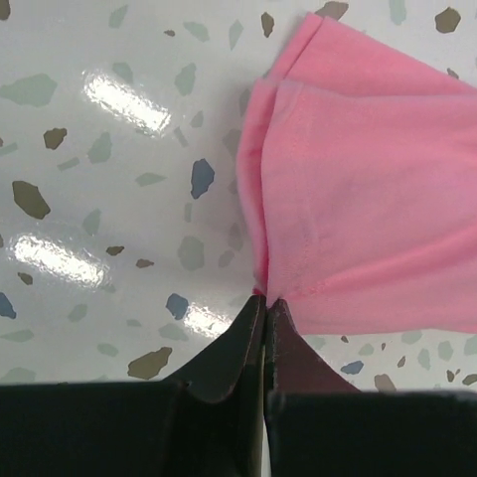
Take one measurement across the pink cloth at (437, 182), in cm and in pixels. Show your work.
True span ~ 16.0 cm
Edges: (407, 329), (459, 82)
Span in the image = sqrt((459 - 407)**2 + (329 - 82)**2) = 252 px
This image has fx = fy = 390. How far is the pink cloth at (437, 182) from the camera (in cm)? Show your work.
Distance from the camera = focal length * true span / span in the image = 390 * 16.0 / 252 = 24.8 cm
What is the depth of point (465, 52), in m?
0.245
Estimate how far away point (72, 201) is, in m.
0.197
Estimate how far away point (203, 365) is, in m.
0.083
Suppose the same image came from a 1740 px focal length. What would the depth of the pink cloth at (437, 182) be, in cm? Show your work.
Distance from the camera = focal length * true span / span in the image = 1740 * 16.0 / 252 = 110.5 cm
